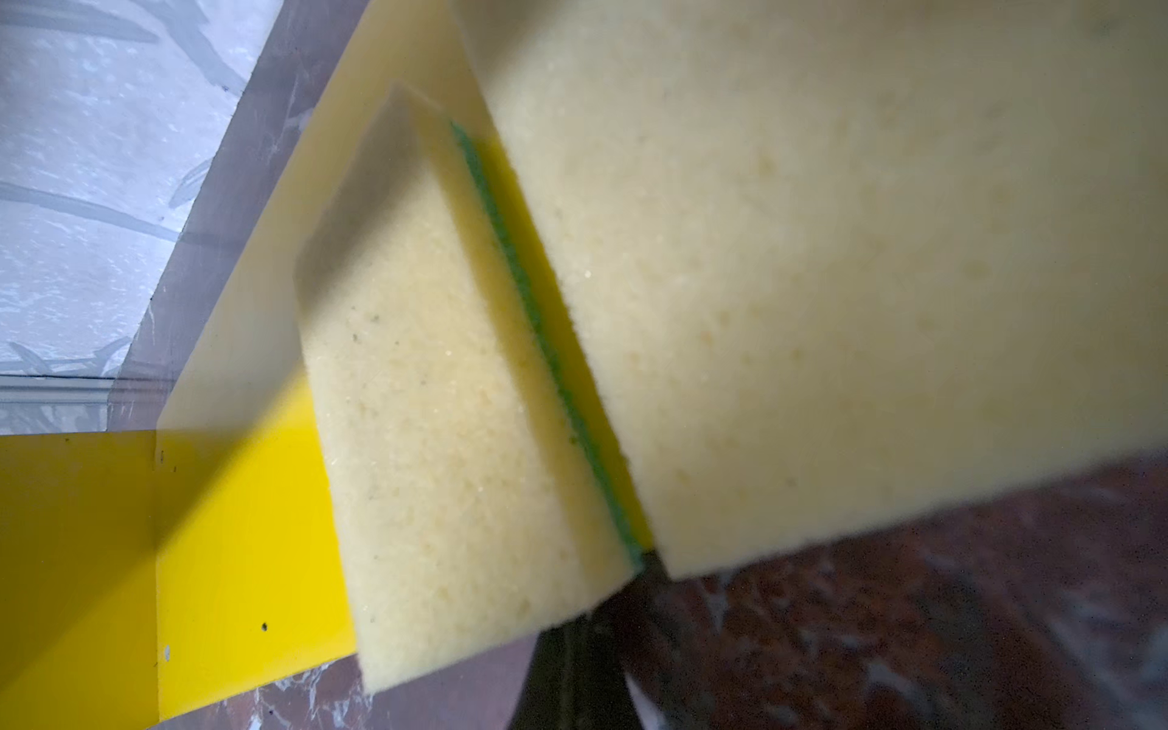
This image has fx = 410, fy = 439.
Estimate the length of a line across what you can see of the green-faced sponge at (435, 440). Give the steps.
Actual span ≈ 11.0 cm
Edges: (340, 187), (510, 639)
Span in the image = √((510 - 340)² + (639 - 187)²) = 483 px
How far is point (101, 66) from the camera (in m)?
0.289
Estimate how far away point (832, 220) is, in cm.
4.6
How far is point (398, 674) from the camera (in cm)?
8.4
